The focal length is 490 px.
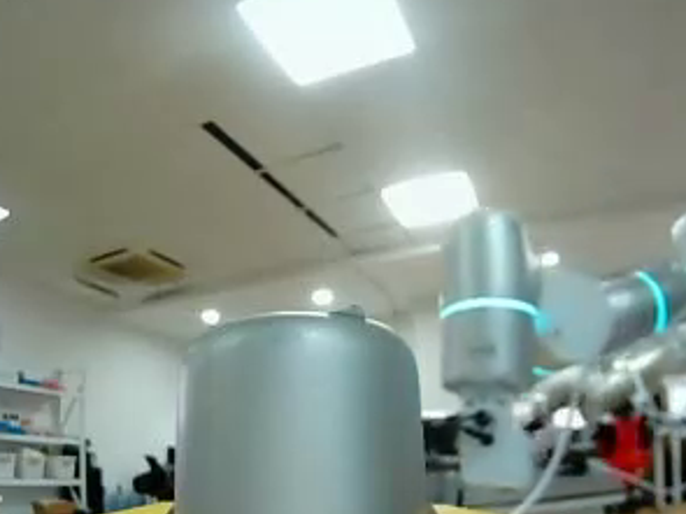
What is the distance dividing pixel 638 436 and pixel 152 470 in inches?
184.61

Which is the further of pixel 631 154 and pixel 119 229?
pixel 119 229

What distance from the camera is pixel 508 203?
361.2 centimetres

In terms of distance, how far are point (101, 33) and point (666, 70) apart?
286.7cm

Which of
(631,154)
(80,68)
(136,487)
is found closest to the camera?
(80,68)

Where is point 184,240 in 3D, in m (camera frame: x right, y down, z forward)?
(-1.284, -0.145, 3.878)

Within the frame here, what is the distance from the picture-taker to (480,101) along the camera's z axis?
253.7 centimetres

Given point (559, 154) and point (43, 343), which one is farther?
point (43, 343)

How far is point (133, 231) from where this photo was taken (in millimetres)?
3613

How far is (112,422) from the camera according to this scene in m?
4.732

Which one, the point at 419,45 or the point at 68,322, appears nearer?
the point at 419,45

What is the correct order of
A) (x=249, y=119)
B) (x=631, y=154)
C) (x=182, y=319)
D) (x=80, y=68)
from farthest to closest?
(x=182, y=319) > (x=631, y=154) > (x=249, y=119) > (x=80, y=68)

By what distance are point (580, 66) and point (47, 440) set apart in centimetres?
503.8

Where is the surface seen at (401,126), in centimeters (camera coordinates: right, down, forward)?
(33.6, -74.7, 274.5)

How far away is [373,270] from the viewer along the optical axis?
185.08 inches

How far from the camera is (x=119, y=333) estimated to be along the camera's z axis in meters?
5.151

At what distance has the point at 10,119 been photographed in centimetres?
221.9

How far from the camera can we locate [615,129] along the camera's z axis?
270.9 centimetres

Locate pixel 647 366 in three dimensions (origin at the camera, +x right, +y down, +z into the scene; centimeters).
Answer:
(99.1, 32.9, 134.7)

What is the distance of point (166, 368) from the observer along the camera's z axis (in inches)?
218.14

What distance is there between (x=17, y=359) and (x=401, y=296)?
13.403 ft

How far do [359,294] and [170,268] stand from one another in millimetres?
1936

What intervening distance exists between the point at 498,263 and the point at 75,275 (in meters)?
4.679
